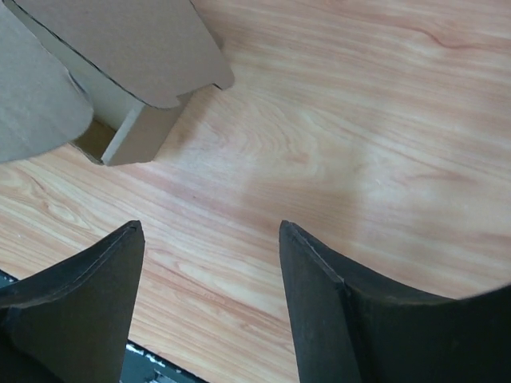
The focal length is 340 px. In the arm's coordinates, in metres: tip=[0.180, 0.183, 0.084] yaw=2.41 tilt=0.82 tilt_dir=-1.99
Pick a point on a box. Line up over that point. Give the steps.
Box: at (1, 73)
Spot straight below the gripper: (238, 205)
Offset right in the image ≈ -0.025 m
Offset up in the image ≈ 0.054 m
Image right, in the arm's axes = (cos(yaw), sin(yaw)) = (cos(2.41), sin(2.41)) = (-0.744, 0.668)
Image up, in the arm's axes = (-sin(yaw), cos(yaw)) = (-0.668, -0.744)
Move = offset right × image right + offset up × image up = -0.025 × (-0.744, 0.668) + 0.054 × (-0.668, -0.744) = (-0.017, -0.057) m
Target = tip + move = (0.180, 0.183) + (-0.017, -0.057) = (0.163, 0.126) m
Length of the move = √((-0.017)² + (-0.057)²) = 0.059 m
Lined up already (within 0.02 m)? 0.059 ≥ 0.02, so no
